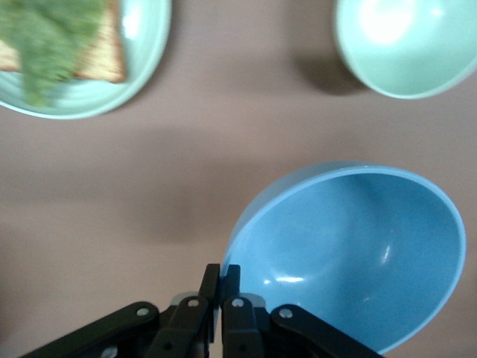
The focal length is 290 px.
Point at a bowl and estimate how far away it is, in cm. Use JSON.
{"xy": [356, 242], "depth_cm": 19.5}
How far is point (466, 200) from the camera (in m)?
0.356
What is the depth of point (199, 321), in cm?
10.4
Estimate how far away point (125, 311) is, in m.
0.110
